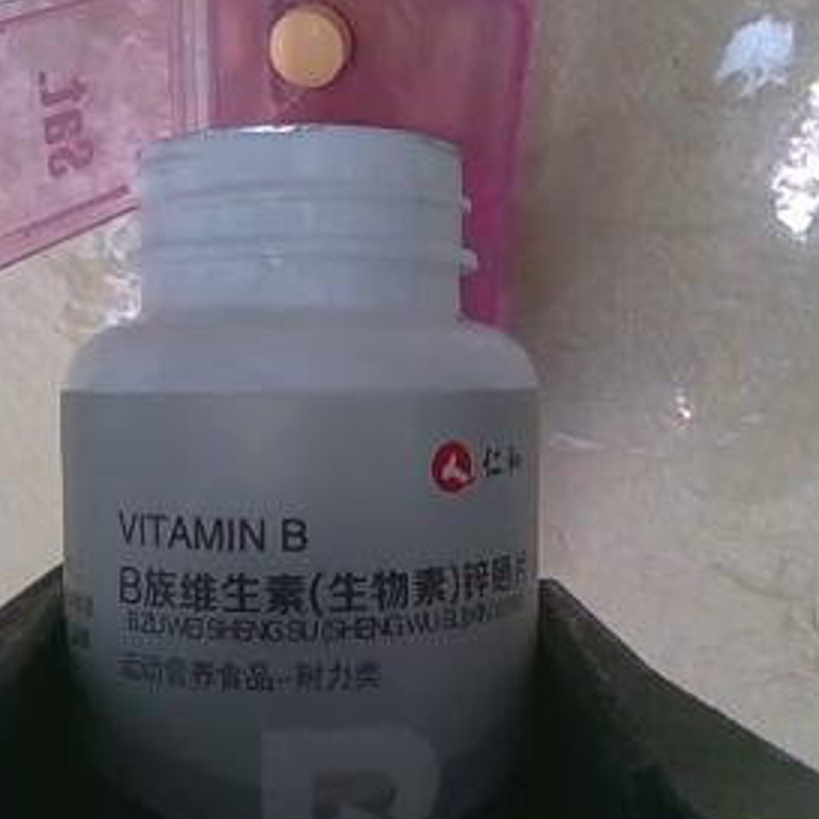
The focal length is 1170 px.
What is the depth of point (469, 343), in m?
0.11
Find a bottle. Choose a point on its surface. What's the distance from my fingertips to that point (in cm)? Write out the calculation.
Where the fingertips would meet: at (311, 584), depth: about 14.8 cm
Bottle: at (301, 448), depth: about 10.2 cm
Forward = object depth - fingertip depth = 10.2 - 14.8 = -4.6 cm
Right of the fingertips: about 0.2 cm
Down from the fingertips: about -1.9 cm
Distance = sqrt(forward^2 + right^2 + down^2) = sqrt((-4.6)^2 + 0.2^2 + (-1.9)^2) = 5.0 cm
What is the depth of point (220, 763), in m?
0.10
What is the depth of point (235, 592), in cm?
10.2
